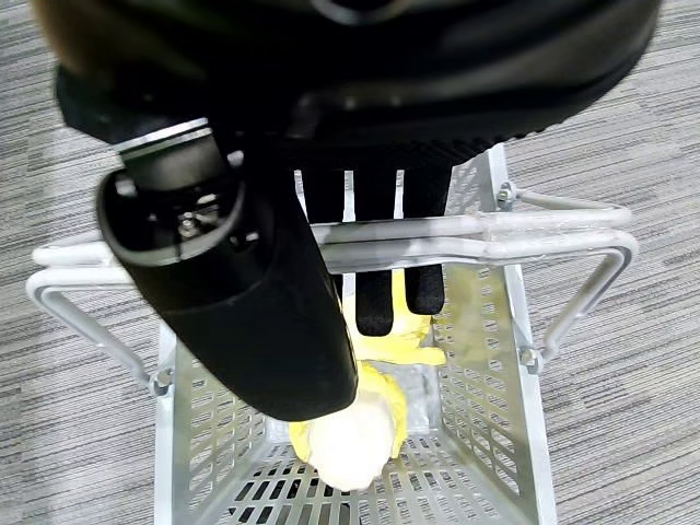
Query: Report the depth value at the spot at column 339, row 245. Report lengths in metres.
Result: 0.109 m
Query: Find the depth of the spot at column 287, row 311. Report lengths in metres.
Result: 0.070 m
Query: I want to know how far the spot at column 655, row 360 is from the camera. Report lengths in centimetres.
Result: 60.2 cm
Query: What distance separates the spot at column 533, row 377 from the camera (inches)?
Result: 9.5 in
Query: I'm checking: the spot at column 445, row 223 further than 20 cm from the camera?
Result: no
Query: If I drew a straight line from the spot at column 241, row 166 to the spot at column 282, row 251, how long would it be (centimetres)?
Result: 1.7 cm
